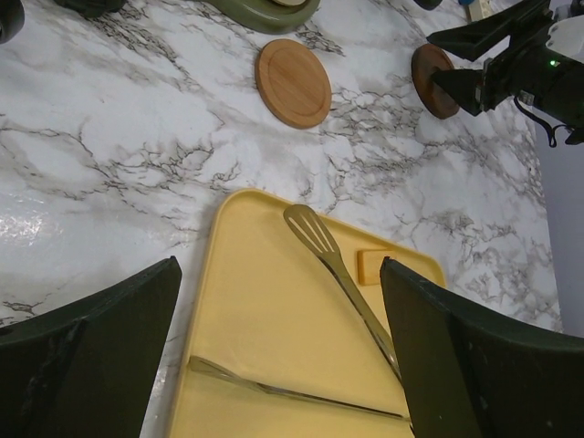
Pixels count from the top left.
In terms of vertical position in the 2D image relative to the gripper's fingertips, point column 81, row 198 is further up.
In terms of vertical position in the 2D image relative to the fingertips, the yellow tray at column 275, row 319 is further down.
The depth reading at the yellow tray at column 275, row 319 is 30.2 cm.
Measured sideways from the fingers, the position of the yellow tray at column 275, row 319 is 1.0 cm to the left.
